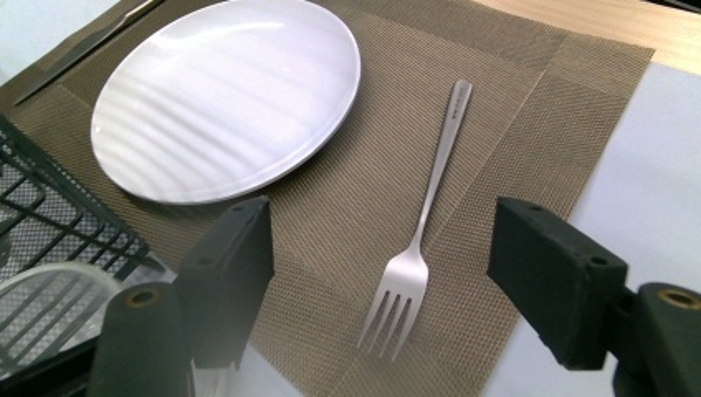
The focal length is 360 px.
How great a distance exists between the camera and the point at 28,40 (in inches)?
14.25

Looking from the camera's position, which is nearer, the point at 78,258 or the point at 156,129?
the point at 78,258

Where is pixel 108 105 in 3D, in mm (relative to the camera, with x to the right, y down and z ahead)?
(-182, -71, 270)

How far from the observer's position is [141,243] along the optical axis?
18.9 centimetres

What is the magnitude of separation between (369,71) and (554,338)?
232 millimetres

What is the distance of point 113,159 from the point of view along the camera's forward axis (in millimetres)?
242

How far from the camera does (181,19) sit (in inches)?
12.04

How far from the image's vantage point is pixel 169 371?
4.9 centimetres

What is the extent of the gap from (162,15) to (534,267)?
0.396 metres

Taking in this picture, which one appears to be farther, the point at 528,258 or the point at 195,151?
the point at 195,151

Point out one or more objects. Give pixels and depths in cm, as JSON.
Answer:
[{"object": "placemat", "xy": [531, 108], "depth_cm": 23.4}, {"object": "fork", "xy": [407, 270], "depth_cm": 19.1}]

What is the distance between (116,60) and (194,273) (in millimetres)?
341

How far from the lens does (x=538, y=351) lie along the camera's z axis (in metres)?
0.167

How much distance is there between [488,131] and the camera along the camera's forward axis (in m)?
0.230

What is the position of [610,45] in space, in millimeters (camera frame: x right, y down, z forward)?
(184, -108, 250)

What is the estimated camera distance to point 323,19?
28.2 centimetres

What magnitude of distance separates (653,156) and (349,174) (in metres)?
0.178

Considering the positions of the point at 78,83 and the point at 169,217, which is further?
the point at 78,83
